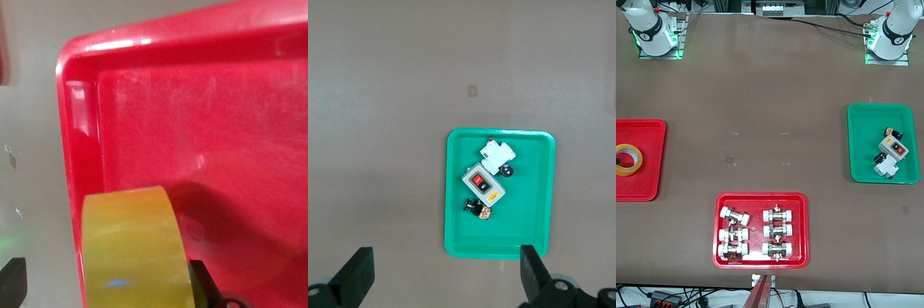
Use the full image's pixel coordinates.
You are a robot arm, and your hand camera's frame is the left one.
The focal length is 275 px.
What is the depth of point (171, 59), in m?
0.169
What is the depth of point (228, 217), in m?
0.174
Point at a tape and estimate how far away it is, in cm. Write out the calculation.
Pixel: (133, 264)
Edge pixels: (83, 269), (185, 259)
Span in the image = √((185 - 83)² + (269 - 259)²) = 102 px
Actual span ≈ 5.1 cm
Distance = focal length × actual span / span in the image = 275 × 5.1 / 102 = 13.8 cm
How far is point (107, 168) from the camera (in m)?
0.265
